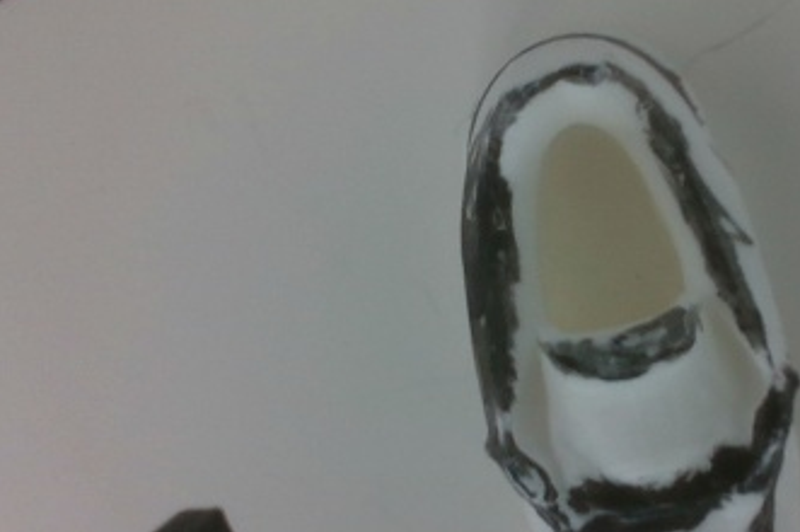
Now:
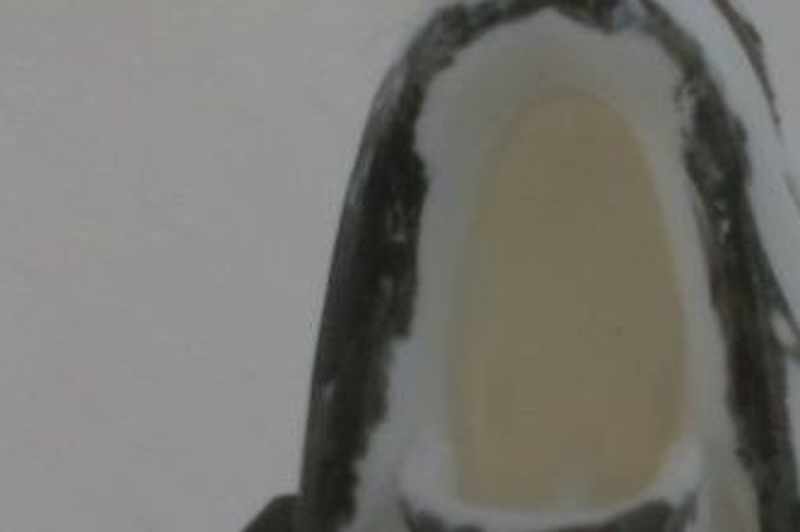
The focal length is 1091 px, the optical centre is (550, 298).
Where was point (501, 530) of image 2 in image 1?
moved
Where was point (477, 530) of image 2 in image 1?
moved
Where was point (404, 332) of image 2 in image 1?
moved
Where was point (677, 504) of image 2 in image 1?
moved
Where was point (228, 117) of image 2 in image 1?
out of view
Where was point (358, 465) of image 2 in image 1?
on the gripper
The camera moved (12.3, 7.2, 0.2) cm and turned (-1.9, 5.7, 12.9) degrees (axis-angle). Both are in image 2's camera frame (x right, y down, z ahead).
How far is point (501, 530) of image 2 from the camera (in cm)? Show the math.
In image 1: it moved, so can't triangulate
Depth by eye ≈ 8.6 cm
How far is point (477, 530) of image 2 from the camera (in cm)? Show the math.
In image 1: it moved, so can't triangulate
Depth by eye ≈ 8.6 cm
